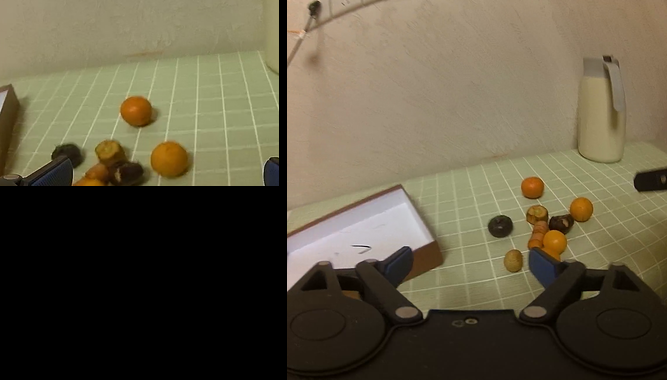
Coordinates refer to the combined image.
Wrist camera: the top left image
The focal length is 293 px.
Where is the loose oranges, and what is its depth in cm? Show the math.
Pixel: (168, 158)
Opposite edges: (156, 146), (183, 174)
Size in the image = √((183 − 156)² + (174 − 146)²) = 39 px
Physical size ≈ 4.2 cm
Distance from the camera = focal length × physical size / size in the image = 293 × 4.2 / 39 = 31.6 cm
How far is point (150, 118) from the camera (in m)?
0.390
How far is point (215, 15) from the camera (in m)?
0.527
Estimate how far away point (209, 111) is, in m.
0.400
